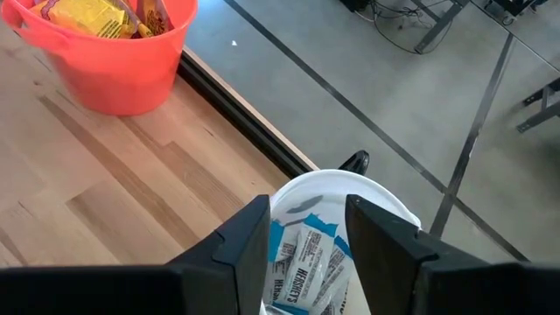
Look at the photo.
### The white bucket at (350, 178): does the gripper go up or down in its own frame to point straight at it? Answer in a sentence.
To aim directly at the white bucket at (350, 178), the end effector must shift, in its own frame, down.

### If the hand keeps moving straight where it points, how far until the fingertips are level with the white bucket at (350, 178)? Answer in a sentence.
The approach-axis offset between the TCP and the white bucket at (350, 178) is 0.117m.

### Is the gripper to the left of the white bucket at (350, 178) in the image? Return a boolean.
True

